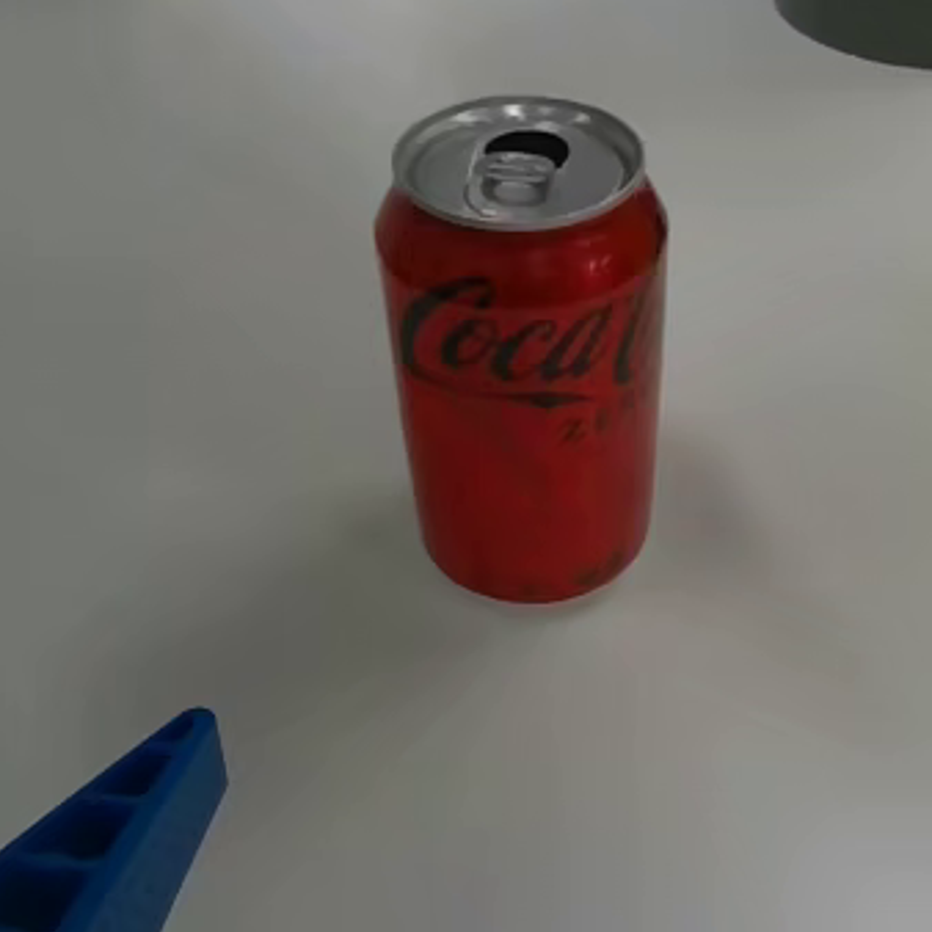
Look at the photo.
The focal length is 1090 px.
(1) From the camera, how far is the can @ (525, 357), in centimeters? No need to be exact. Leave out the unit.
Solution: 23
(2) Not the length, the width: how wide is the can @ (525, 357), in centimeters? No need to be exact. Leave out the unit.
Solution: 6
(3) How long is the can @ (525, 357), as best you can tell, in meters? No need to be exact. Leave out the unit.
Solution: 0.13
